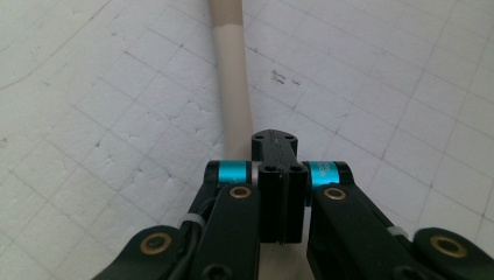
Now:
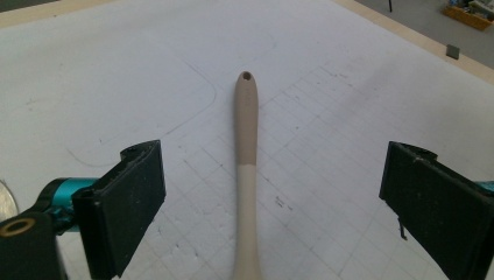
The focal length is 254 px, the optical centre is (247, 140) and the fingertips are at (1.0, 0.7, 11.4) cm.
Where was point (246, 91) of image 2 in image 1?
out of view
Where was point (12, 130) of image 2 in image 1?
out of view
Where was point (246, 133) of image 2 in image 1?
out of view
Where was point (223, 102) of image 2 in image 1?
out of view
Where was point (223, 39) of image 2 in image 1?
out of view
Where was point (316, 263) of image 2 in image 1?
[347, 149]
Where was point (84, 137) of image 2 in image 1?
out of view
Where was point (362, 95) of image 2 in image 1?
out of view
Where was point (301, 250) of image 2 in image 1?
[321, 136]
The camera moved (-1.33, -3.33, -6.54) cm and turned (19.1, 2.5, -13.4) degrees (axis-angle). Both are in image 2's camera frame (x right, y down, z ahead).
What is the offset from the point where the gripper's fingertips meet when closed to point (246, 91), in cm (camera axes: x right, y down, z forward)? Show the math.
Match in image 1: out of view, so can't triangulate
Depth by eye ≈ 24.9 cm
Right of the camera = (x − centre x) × depth / focal length = (246 − 247) × 24.9 / 254 = -0.1 cm
Down from the camera = (y − centre y) × depth / focal length = (91 − 140) × 24.9 / 254 = -4.8 cm
From the fingertips = (right, down, depth) − fingertips = (-0.1, -4.8, 24.9) − (1.0, 0.7, 11.4) = (-1.1, -5.5, 13.5) cm
Would the fingertips close on that exact spot? no
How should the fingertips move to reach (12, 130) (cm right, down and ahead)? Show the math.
Match in image 1: out of view, so can't triangulate
Depth by eye ≈ 20.3 cm
Right of the camera ≈ -19.0 cm
Down from the camera ≈ -0.8 cm
From the fingertips = (right, down, depth) − fingertips = (-19.0, -0.8, 20.3) − (1.0, 0.7, 11.4) = (-20.0, -1.5, 8.9) cm
Would the fingertips close on that exact spot? no
